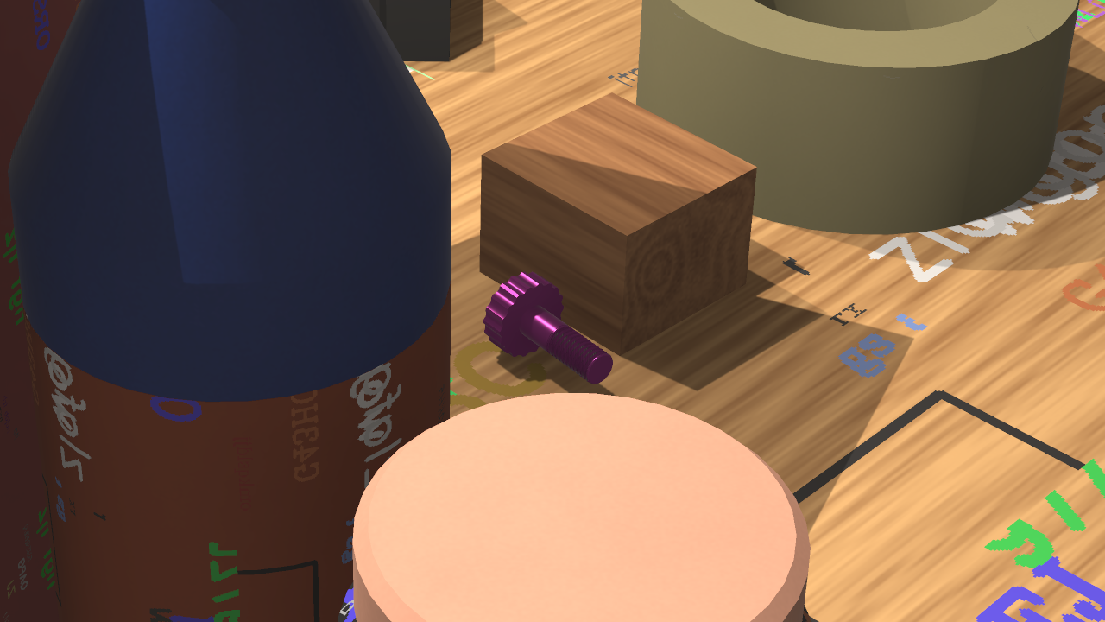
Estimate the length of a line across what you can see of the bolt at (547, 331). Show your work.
Physical size ≈ 3.3 cm
Endpoints: (495, 293), (607, 375)
Size in pixels = √((607 − 495)² + (375 − 293)²) = 139 px
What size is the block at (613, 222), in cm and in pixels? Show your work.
Physical size ≈ 7.1 cm
Endpoints: (482, 155), (738, 287)
Size in pixels = √((738 − 482)² + (287 − 155)²) = 288 px
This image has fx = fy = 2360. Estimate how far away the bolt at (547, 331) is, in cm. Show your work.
Depth = focal length × physical size / size in pixels = 2360 × 3.3 / 139 = 56.0 cm
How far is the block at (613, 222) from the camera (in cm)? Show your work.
Depth = focal length × physical size / size in pixels = 2360 × 7.1 / 288 = 58.2 cm
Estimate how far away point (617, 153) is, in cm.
56.2
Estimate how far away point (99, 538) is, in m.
0.35
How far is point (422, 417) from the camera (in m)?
0.36
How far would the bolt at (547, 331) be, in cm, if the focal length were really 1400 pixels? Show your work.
Depth = focal length × physical size / size in pixels = 1400 × 3.3 / 139 = 33.2 cm
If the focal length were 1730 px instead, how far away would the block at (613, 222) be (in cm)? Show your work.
Depth = focal length × physical size / size in pixels = 1730 × 7.1 / 288 = 42.6 cm
